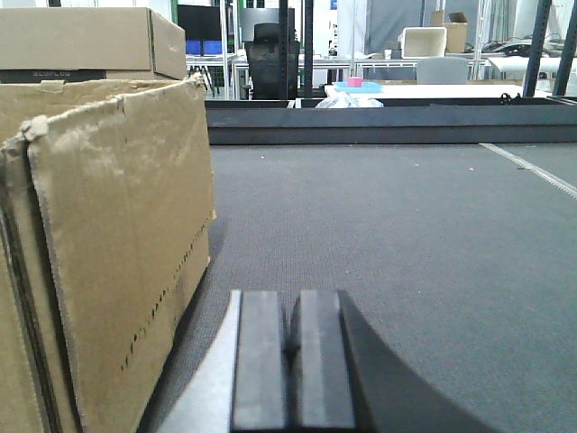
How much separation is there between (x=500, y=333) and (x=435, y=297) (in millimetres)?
66

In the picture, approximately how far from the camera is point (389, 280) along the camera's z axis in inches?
17.45

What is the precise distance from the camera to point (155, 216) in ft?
0.932

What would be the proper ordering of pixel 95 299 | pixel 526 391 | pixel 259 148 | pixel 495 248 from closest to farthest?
pixel 95 299 < pixel 526 391 < pixel 495 248 < pixel 259 148

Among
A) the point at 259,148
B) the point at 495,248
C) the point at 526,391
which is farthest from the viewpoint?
the point at 259,148

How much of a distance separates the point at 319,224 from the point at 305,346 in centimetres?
49.6

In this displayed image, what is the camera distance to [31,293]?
6.41 inches

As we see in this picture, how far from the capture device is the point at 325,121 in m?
1.082

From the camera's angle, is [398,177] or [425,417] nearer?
[425,417]

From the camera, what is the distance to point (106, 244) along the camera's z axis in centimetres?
21.1

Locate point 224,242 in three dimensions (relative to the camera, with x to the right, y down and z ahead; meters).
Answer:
(-0.076, 0.049, 0.543)

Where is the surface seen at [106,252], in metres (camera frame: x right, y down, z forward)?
(-0.085, 0.023, 0.211)

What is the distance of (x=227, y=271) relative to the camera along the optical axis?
0.472 meters

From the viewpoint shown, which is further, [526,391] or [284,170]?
[284,170]

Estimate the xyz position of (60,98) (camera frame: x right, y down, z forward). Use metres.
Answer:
(-0.212, -0.097, 0.422)

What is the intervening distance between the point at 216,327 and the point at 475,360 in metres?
0.212

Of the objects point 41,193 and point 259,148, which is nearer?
point 41,193

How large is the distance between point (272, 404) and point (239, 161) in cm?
87.7

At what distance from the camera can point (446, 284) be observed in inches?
17.07

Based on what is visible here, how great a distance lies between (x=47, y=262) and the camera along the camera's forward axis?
0.167 metres

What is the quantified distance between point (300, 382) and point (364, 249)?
437mm

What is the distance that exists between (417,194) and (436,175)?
0.383 ft

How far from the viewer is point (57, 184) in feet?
0.547
